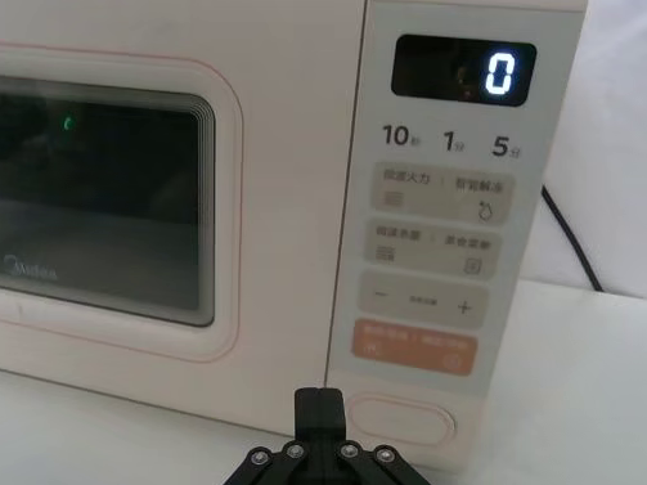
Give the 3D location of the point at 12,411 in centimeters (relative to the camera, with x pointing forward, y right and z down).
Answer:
(30.3, -19.3, 10.5)

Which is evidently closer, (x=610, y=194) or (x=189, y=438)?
(x=189, y=438)

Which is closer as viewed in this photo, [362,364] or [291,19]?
[291,19]

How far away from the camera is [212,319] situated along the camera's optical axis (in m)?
0.272

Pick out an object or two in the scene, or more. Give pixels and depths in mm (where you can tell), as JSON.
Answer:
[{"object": "black cable", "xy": [570, 237]}, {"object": "orange key", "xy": [416, 345], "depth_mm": 251}, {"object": "button", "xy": [400, 421], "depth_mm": 270}, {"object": "display", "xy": [463, 71], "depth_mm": 200}]

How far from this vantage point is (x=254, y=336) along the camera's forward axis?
0.881 ft

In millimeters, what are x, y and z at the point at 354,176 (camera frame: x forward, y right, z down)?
(224, 13, -29)

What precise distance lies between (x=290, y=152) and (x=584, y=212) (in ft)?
1.266

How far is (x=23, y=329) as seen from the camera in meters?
0.300

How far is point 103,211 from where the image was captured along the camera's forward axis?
0.859 ft

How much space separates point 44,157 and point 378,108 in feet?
0.571

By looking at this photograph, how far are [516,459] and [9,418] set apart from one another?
12.13 inches

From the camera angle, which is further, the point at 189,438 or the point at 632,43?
the point at 632,43

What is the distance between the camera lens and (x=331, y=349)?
261mm

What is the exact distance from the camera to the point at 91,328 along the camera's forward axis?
289 mm

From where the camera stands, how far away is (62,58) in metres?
0.224

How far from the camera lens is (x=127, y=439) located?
0.965 ft

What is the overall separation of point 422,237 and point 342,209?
1.48 inches
